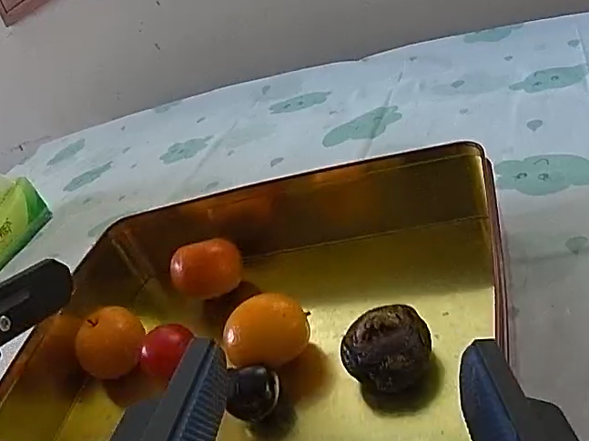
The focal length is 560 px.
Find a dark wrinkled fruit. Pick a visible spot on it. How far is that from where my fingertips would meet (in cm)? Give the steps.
Where the fingertips would meet: at (345, 363), depth ≈ 12.9 cm
Dark wrinkled fruit: at (386, 347), depth ≈ 21.6 cm
Ahead = object depth - fingertip depth = 21.6 - 12.9 = 8.7 cm
Right of the fingertips ≈ 1.7 cm
Down from the fingertips ≈ 1.8 cm
Total distance = √(ahead² + right² + down²) = √(8.7² + 1.7² + 1.8²) = 9.0 cm
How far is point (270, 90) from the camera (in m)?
0.603
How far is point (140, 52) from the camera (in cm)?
83.9
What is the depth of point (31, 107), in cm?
101.0
